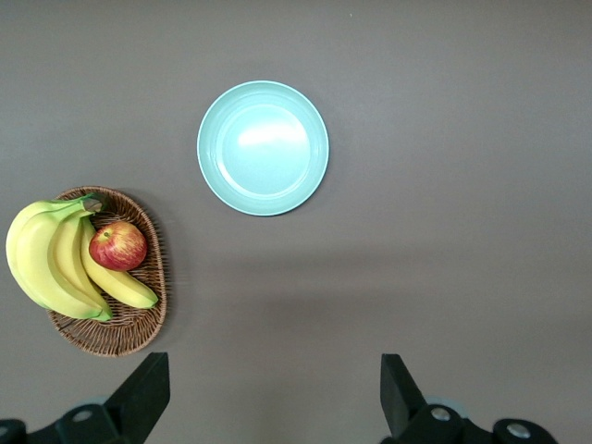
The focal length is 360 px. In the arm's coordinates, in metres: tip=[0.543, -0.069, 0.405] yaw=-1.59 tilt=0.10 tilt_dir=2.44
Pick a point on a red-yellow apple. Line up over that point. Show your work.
Red-yellow apple: at (117, 244)
Where the gripper would land: (308, 222)
Error right in the image ≈ -0.277 m
Error up in the image ≈ -0.020 m
Image right, in the arm's axes = (cos(yaw), sin(yaw)) = (cos(-1.59), sin(-1.59)) = (-0.019, -1.000)
Image up, in the arm's axes = (-sin(yaw), cos(yaw)) = (1.000, -0.019)
Move = error right × image right + error up × image up = -0.277 × (-0.019, -1.000) + (-0.020) × (1.000, -0.019) = (-0.015, 0.277) m
Goal = tip + move = (0.543, -0.069) + (-0.015, 0.277) = (0.528, 0.208) m
Length of the move = √((-0.015)² + 0.277²) = 0.277 m
Already lined up (within 0.02 m)? 0.277 ≥ 0.02, so no
